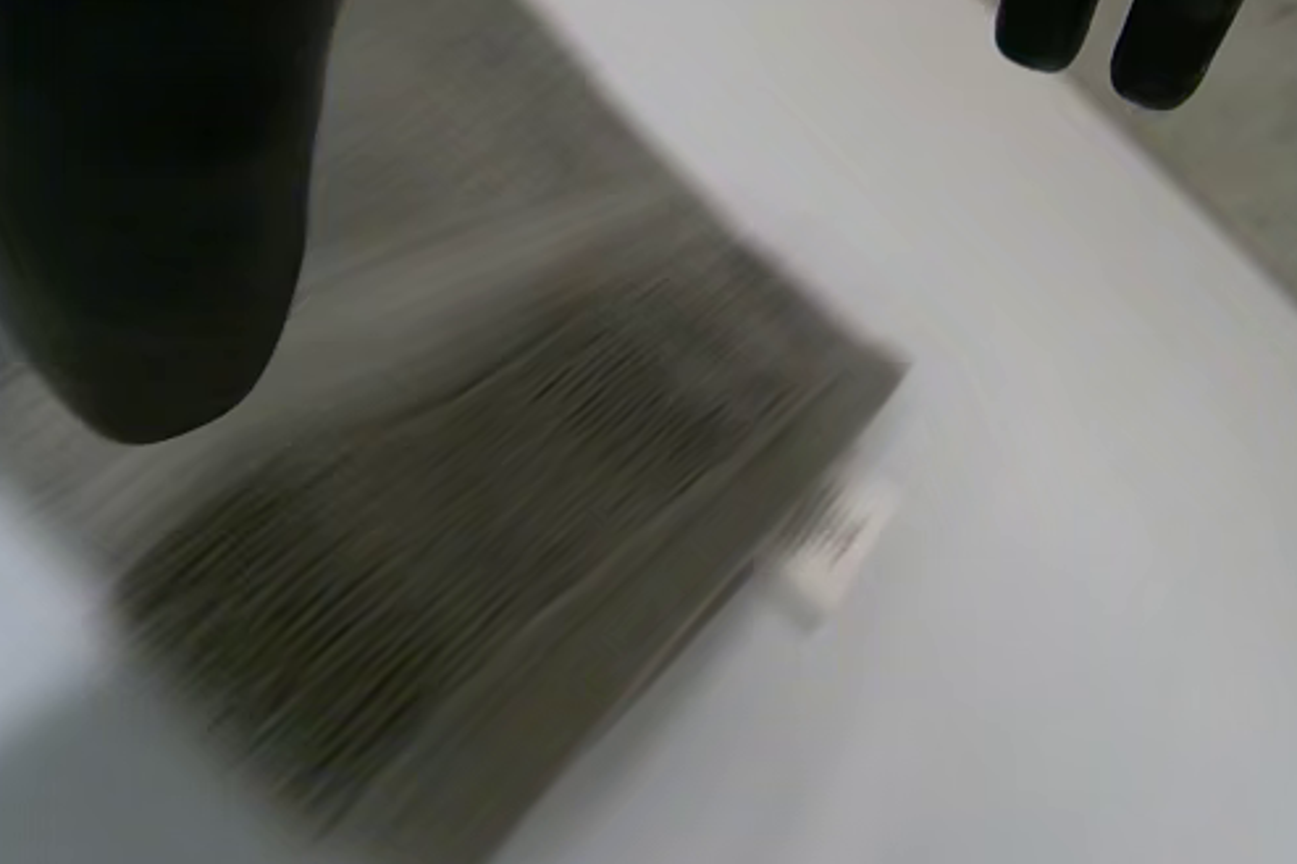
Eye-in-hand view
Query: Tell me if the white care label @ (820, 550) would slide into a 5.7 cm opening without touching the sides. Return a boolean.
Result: true
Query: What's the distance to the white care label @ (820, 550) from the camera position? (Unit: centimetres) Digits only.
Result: 29.4
